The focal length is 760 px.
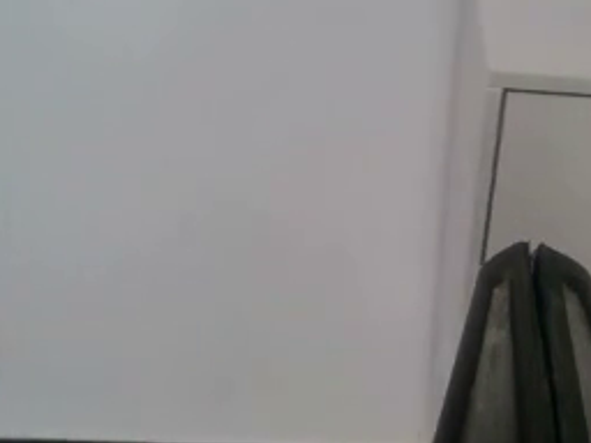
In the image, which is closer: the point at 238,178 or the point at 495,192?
the point at 495,192

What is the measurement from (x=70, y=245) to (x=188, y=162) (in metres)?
0.187

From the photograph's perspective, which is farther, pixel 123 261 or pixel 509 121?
pixel 123 261

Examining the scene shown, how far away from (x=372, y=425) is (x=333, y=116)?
47.6cm

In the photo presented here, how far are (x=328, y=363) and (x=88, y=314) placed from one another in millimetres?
297

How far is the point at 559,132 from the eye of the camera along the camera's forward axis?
43.2 centimetres

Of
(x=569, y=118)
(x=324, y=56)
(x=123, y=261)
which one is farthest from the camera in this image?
(x=123, y=261)

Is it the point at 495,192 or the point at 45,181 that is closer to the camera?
the point at 495,192

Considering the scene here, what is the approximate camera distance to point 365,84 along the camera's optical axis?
77.2cm

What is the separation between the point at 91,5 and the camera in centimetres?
77.7

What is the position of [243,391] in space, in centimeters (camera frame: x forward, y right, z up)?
(104.2, -6.8, -22.9)

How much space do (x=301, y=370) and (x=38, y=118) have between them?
1.382ft

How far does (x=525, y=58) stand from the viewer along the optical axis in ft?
1.424

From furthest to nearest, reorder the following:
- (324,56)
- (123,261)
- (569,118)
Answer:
(123,261), (324,56), (569,118)

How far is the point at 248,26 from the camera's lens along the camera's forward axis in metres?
0.762

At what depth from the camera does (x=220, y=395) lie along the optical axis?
3.455 ft

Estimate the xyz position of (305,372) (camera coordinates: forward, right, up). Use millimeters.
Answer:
(1008, 14, -199)

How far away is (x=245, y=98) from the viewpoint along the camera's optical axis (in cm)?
80.2

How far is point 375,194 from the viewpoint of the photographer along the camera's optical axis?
84.1 centimetres

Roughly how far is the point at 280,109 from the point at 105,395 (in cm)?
50.6

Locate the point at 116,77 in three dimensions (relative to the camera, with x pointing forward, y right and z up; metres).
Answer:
(0.812, -0.166, 0.138)

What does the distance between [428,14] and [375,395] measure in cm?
52.4

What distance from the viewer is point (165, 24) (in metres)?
0.775
